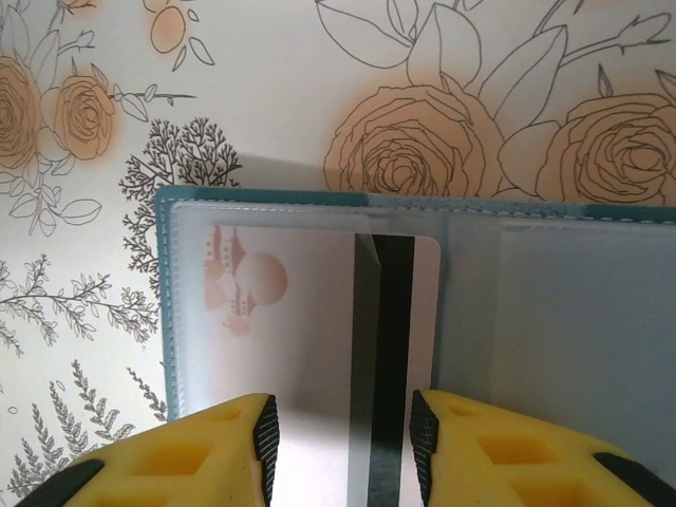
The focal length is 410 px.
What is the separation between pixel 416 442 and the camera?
0.303ft

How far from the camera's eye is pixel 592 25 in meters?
0.074

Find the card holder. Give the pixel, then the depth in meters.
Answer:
(570, 338), 0.077 meters

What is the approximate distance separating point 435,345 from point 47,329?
5.83 inches

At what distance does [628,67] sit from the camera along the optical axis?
7.3 centimetres

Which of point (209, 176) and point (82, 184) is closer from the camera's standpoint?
point (209, 176)

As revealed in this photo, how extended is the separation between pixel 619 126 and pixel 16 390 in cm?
22.3

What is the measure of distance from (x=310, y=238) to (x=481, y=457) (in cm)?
5.3

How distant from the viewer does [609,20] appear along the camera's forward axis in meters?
0.073

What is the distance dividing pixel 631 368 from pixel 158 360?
0.416 ft

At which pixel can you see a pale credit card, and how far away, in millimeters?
[306, 317], 95 millimeters

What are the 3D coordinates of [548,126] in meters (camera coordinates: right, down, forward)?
(0.040, -0.025, 0.080)

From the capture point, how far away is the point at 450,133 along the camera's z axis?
3.43 inches

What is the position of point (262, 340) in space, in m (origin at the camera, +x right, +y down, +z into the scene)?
(-0.019, 0.021, 0.101)

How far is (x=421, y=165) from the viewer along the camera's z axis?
9.0cm

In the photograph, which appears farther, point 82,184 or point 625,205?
point 82,184

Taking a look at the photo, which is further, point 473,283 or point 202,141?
point 202,141

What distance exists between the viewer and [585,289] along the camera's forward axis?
0.245 ft

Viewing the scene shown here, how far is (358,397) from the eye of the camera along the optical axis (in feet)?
0.311
